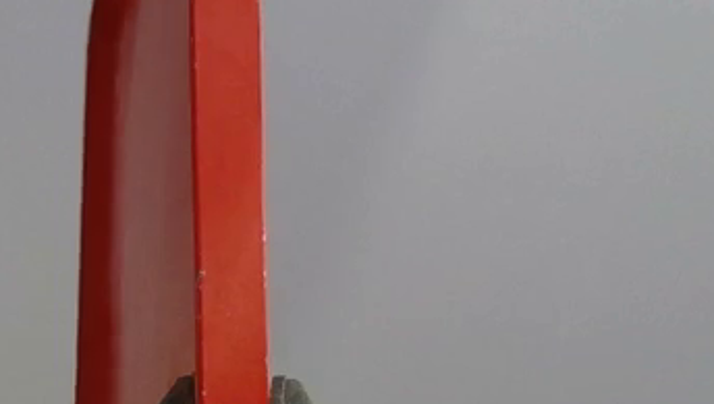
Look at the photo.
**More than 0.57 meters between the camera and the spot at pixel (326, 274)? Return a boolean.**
true

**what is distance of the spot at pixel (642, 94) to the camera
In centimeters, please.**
Estimated at 86.5 centimeters.

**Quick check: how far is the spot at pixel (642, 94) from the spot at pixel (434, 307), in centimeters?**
Somewhere around 27.6 centimeters.

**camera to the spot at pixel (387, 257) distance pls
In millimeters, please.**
Close to 848 millimeters.

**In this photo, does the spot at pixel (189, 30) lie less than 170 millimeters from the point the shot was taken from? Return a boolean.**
true

